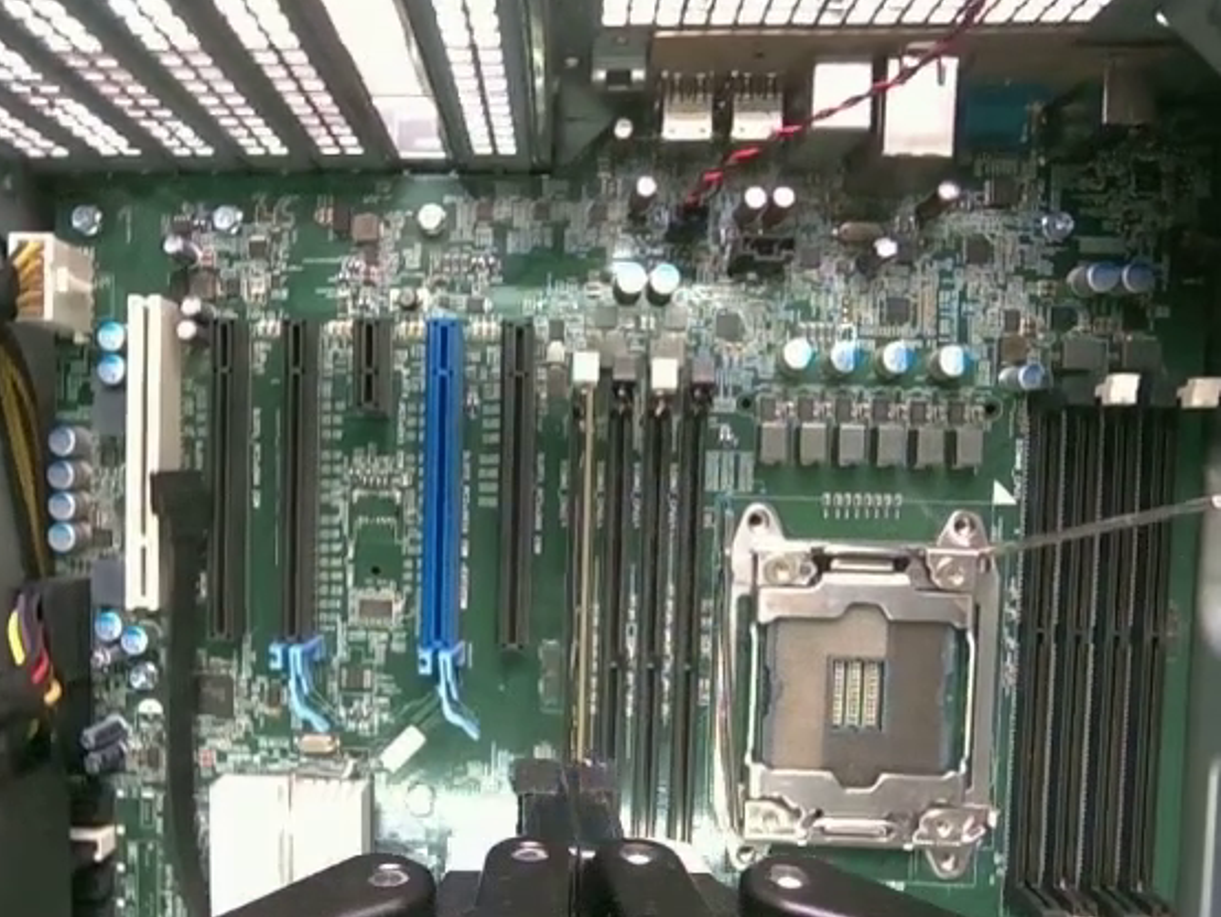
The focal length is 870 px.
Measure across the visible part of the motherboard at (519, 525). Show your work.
Physical size ~ 31.3 cm
Endpoints: (53, 512), (1192, 544)
Size in pixels = sqrt((1192 - 53)**2 + (544 - 512)**2) = 1139 px
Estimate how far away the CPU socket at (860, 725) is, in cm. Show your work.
Physical size ~ 8.3 cm
Endpoints: (858, 845), (865, 543)
Size in pixels = sqrt((865 - 858)**2 + (845 - 543)**2) = 302 px
Distance = focal length * physical size / size in pixels = 870 * 8.3 / 302 = 23.9 cm
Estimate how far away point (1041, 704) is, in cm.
23.3
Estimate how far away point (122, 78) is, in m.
0.186
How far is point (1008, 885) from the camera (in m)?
0.235
